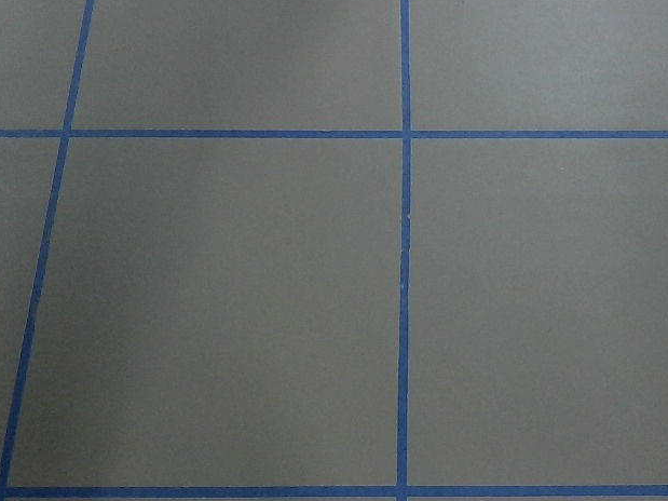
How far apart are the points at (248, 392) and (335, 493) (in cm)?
13.8
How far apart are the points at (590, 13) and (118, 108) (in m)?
0.60
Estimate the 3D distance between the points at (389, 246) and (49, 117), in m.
0.44
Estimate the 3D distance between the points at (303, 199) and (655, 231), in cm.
40.4
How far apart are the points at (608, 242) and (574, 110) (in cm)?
17.2
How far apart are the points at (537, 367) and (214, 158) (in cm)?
44.3
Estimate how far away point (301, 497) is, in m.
0.76
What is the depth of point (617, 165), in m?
0.89
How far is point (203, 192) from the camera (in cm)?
87.1
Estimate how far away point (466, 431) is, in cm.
78.3
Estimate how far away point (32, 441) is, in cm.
76.8
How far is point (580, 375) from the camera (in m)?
0.80
